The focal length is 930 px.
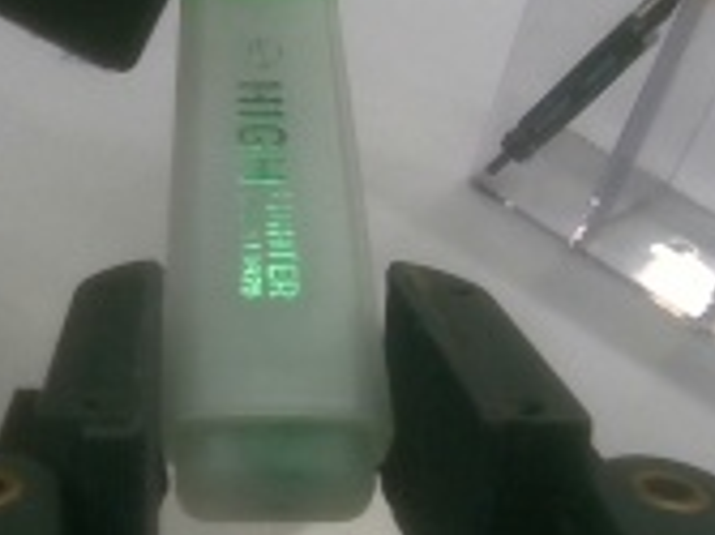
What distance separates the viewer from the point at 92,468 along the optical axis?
0.219 feet

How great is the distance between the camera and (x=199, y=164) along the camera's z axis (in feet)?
0.314

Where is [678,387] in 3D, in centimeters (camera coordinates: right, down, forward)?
(8.3, 3.2, 26.6)

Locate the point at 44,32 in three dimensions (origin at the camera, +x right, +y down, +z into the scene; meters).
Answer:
(-0.058, -0.044, 0.167)

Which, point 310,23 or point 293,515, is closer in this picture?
point 293,515

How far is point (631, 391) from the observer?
26.1 cm

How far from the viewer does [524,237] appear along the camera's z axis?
303 mm

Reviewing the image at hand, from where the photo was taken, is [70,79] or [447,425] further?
[70,79]

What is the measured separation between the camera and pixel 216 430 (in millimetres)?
79

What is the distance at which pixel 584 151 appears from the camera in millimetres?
283

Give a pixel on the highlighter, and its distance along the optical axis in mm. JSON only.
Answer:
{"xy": [263, 216], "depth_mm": 92}

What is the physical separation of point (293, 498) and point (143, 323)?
2.1 cm

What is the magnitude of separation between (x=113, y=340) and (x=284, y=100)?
0.037 m

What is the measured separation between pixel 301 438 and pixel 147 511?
16 millimetres

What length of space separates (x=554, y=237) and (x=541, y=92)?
0.155 feet

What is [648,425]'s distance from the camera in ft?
0.833

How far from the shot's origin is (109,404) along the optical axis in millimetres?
70
